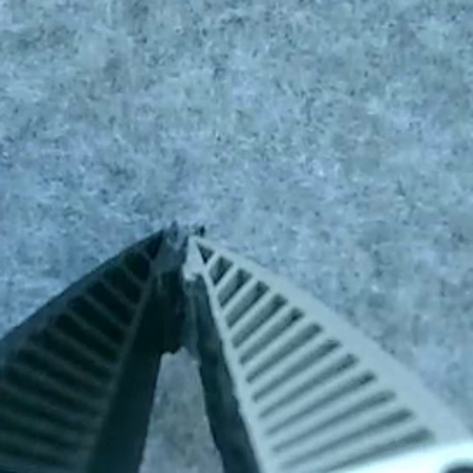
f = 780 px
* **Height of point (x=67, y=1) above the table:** 0.0 centimeters
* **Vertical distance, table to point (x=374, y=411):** 4.5 centimeters
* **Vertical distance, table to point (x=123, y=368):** 3.4 centimeters
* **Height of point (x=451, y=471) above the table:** 5.4 centimeters
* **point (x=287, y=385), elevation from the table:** 4.1 centimeters
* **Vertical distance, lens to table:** 13.1 centimeters
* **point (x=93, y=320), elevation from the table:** 2.7 centimeters
